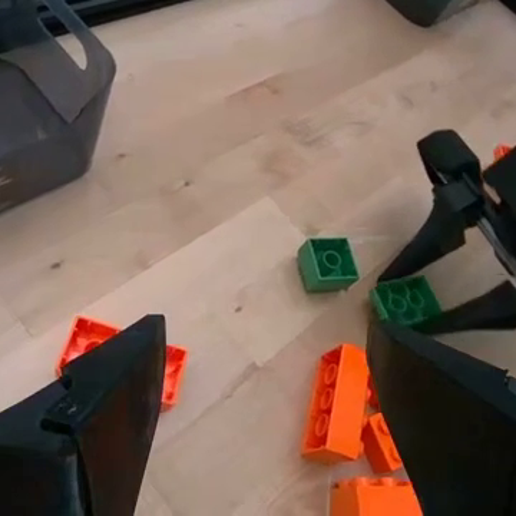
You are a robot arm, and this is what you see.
Which item is closer to the fingertips of the robot's gripper, the orange block seen at (330, 445) or the green brick seen at (327, 267)?
Answer:
orange block
Without moving the orange brick seen at (381, 453), would the gripper need to be moved left to get in line with it? Yes or no?
Answer:
no
If the robot picked up the orange brick seen at (381, 453), which way would it have to carry it in the image to reach the green brick seen at (327, 267), down or up?
Answer:
up
